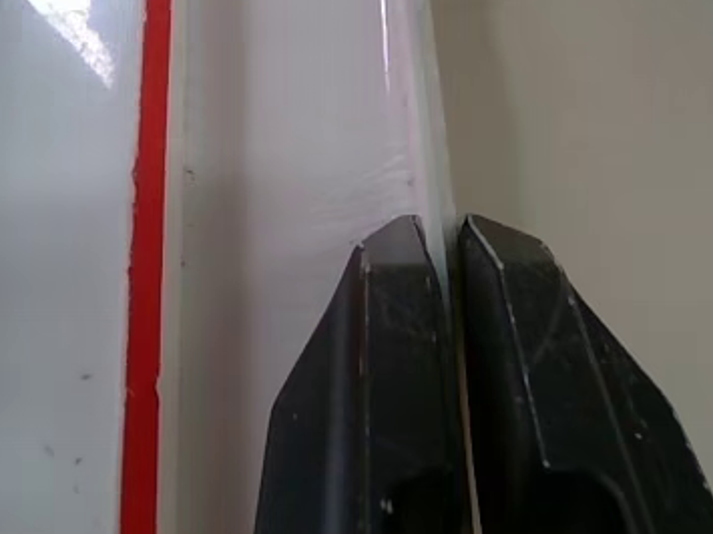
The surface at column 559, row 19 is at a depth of 12.0 cm.
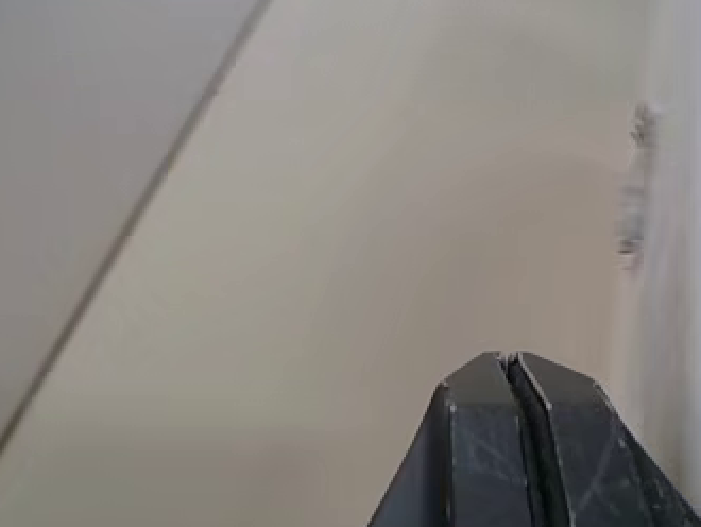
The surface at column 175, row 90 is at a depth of 25.7 cm.
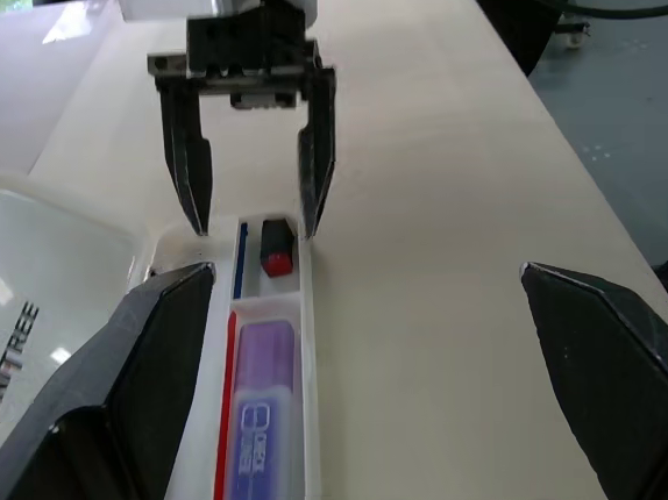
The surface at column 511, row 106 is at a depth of 32.7 cm.
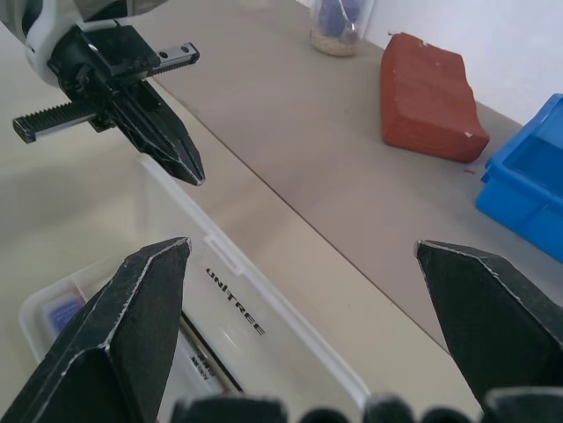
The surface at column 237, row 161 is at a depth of 37.3 cm.
